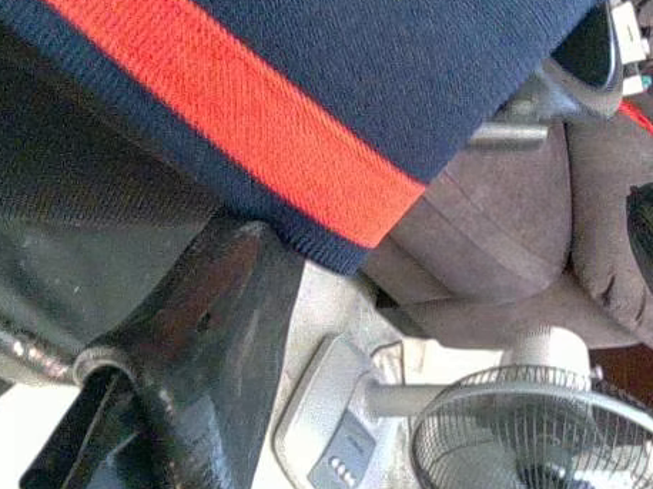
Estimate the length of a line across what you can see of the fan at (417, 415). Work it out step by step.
Real size ≈ 47.8 cm
Endpoints: (284, 415), (652, 415)
Size in pixels = 652 - 284 = 368 px
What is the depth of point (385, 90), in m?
0.09
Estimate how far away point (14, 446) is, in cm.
62.2
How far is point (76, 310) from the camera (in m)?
0.31
